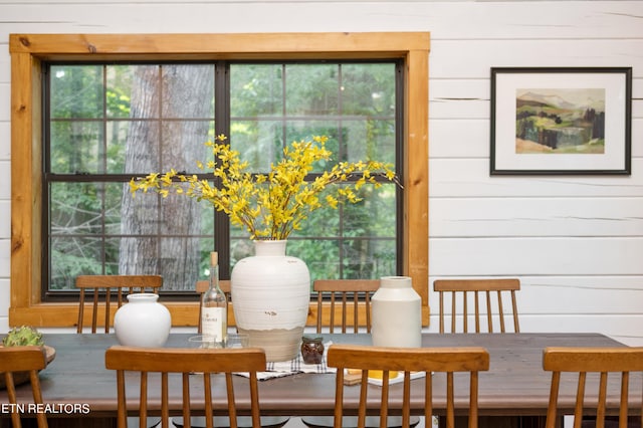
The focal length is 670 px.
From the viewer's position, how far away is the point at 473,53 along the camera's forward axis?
129 inches

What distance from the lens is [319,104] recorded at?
3418mm

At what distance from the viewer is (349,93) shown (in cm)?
342

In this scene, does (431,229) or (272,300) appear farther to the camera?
(431,229)

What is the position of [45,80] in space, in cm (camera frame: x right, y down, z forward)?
(-139, -67, 339)

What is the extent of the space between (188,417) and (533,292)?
92.4 inches

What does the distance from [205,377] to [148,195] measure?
224 centimetres

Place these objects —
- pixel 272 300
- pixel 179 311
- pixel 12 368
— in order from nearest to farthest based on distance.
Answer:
1. pixel 12 368
2. pixel 272 300
3. pixel 179 311

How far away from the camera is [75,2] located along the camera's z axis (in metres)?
3.26

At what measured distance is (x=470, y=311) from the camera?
327 centimetres

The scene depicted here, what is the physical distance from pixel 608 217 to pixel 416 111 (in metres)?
1.07

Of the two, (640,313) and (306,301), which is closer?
(306,301)

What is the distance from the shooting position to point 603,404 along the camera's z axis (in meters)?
1.35

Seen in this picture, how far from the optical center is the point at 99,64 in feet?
11.1

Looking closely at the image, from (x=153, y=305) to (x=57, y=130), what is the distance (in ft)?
5.72

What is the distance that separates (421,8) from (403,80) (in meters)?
0.36

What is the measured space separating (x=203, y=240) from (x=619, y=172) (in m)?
2.08

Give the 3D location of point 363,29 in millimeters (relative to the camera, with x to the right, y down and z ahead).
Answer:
(203, -897, 3270)

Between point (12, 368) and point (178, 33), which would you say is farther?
point (178, 33)

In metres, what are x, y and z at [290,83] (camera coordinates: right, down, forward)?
(-0.16, -0.66, 3.42)

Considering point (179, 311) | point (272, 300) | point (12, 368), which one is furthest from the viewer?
point (179, 311)

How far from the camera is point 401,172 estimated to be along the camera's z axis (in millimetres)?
3420

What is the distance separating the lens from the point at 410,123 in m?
3.25
